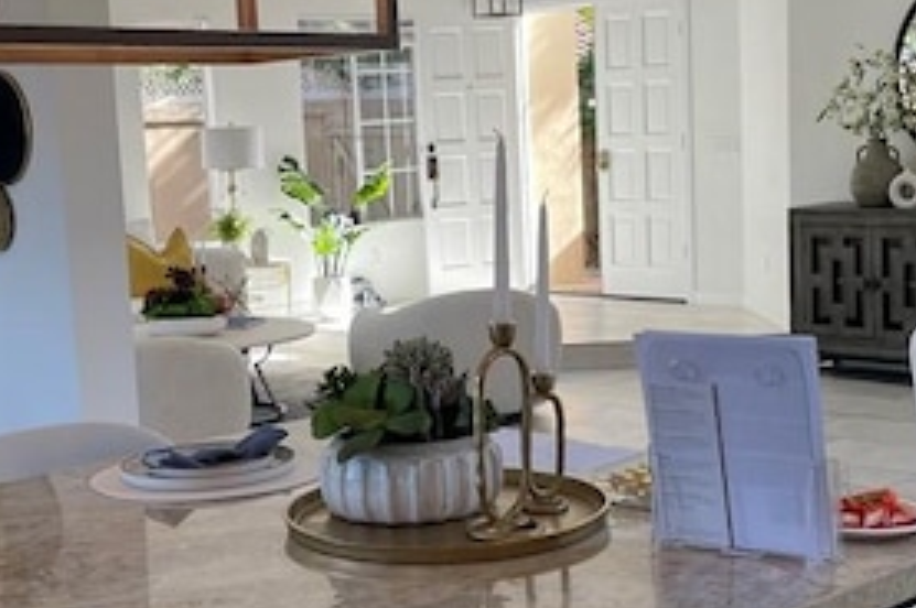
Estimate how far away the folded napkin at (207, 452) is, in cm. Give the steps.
Opposite edges: (144, 467), (287, 435)
Actual size ≈ 24.0 cm
Size in the image = √((287 - 144)² + (467 - 435)²) = 147 px
Focal length ≈ 1580 px
Depth = focal length · actual size / size in the image = 1580 · 24.0 / 147 = 258.0 cm
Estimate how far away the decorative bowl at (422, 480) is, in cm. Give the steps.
Opposite edges: (318, 488), (502, 476)
Actual size ≈ 24.5 cm
Size in the image = √((502 - 318)² + (488 - 476)²) = 184 px
Depth = focal length · actual size / size in the image = 1580 · 24.5 / 184 = 210.4 cm
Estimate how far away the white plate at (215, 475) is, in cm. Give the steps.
Opposite edges: (116, 482), (298, 465)
Actual size ≈ 29.0 cm
Size in the image = √((298 - 116)² + (482 - 465)²) = 183 px
Depth = focal length · actual size / size in the image = 1580 · 29.0 / 183 = 250.4 cm
